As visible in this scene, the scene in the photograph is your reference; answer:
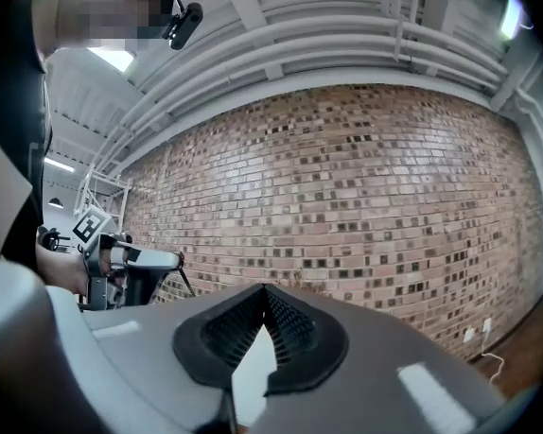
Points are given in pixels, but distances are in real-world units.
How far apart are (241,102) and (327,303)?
1.556 m

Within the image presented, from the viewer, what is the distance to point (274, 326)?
8.9cm

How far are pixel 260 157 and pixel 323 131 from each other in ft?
1.492

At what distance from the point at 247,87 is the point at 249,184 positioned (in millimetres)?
1133

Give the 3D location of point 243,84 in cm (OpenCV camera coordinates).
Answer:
(-27.4, -136.6, 113.5)

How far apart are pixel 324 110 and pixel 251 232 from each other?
1.006 m

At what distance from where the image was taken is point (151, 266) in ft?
0.506

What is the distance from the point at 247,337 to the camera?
83mm

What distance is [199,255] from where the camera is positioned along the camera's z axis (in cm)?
93.8

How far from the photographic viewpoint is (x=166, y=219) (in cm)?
111.3

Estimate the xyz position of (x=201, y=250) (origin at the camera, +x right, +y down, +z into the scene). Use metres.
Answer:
(-0.492, 0.237, 0.938)

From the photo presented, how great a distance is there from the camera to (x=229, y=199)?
3.099ft

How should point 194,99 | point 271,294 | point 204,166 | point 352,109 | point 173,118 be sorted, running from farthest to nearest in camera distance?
1. point 173,118
2. point 194,99
3. point 204,166
4. point 352,109
5. point 271,294

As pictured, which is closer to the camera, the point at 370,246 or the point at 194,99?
the point at 370,246

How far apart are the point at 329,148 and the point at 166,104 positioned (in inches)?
65.78

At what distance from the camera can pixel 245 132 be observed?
3.338 ft

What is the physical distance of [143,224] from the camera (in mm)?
1227

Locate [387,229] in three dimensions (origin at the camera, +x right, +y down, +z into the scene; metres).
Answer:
(0.613, 0.067, 0.643)

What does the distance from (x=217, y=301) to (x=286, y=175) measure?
847mm

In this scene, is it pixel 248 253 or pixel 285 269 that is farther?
pixel 248 253

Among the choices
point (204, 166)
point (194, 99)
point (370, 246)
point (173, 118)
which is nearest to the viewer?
point (370, 246)

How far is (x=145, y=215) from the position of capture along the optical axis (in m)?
1.242

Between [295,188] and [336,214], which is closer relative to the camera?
[336,214]
